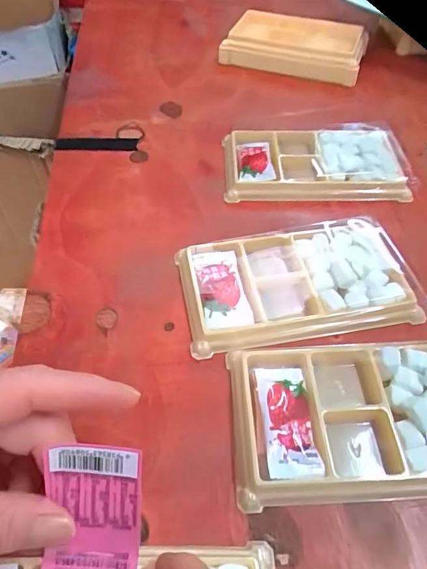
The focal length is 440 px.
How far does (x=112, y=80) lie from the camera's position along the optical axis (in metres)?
0.45

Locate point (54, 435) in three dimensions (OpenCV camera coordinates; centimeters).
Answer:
(-6.2, 5.8, 17.2)

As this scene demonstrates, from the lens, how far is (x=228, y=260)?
0.909ft

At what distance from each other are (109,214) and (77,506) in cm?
20.1

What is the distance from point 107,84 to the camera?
444mm

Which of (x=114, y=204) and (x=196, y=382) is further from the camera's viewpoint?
(x=114, y=204)

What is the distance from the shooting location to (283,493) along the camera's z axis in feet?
0.64

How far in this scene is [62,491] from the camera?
6.72 inches

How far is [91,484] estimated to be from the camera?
0.558 feet

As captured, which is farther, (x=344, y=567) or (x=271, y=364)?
(x=271, y=364)

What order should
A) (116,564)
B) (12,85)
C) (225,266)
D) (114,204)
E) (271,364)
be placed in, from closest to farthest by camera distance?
(116,564), (271,364), (225,266), (114,204), (12,85)

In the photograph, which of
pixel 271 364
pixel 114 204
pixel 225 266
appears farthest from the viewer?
pixel 114 204

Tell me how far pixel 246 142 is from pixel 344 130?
0.269ft

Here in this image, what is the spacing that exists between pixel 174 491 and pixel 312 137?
29.0 cm

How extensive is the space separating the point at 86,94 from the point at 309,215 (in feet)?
0.87

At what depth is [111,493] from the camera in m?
0.17

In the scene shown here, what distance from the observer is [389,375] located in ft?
0.76

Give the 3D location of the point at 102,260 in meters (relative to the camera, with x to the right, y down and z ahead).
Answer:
(-0.073, -0.016, 0.291)

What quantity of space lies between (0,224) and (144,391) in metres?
0.41

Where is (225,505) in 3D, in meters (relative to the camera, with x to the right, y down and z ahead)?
(0.005, 0.100, 0.200)

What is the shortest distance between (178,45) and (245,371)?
0.43 metres

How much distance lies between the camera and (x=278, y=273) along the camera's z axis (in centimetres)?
27.0
